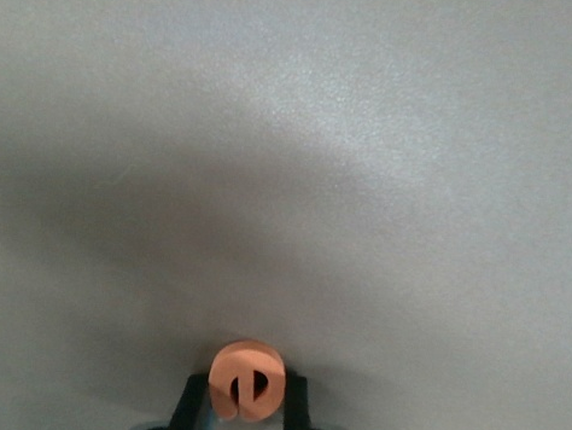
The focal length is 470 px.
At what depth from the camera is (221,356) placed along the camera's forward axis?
147 mm

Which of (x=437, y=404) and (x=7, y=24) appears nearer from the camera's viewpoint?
(x=7, y=24)

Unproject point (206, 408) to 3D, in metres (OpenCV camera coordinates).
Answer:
(-0.025, 0.061, 0.144)

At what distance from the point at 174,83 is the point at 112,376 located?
9.7 cm

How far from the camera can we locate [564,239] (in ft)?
0.509

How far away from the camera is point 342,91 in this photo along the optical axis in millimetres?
144

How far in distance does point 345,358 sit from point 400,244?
0.139 ft

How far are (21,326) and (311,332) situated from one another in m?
0.095

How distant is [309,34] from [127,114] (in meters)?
0.060

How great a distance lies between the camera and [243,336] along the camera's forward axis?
0.502 feet

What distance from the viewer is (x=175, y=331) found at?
0.496 feet

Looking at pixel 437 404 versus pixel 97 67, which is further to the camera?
pixel 437 404

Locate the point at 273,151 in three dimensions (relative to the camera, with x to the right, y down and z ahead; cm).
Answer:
(-0.4, -1.9, 14.6)

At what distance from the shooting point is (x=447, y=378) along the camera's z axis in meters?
0.159

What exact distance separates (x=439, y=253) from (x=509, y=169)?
35 mm

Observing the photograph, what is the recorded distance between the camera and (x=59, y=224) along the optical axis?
5.69 inches

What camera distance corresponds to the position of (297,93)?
14.4 cm

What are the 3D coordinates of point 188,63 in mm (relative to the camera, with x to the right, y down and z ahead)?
(-29, -45, 141)

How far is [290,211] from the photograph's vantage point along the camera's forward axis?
148 mm

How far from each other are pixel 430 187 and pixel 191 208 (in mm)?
76
